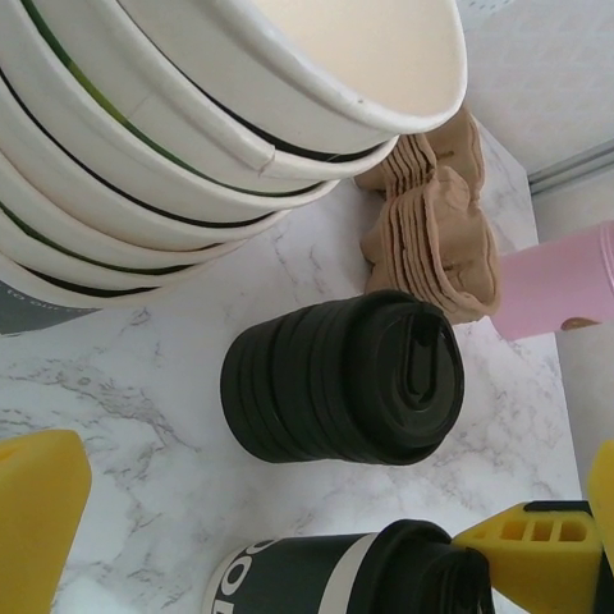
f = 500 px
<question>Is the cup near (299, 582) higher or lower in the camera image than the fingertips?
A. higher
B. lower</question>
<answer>B</answer>
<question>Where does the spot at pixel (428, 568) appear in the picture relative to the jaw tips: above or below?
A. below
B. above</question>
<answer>A</answer>
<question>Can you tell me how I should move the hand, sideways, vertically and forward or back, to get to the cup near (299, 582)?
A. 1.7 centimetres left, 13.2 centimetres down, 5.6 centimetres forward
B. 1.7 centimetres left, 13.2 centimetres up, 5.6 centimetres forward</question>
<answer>A</answer>
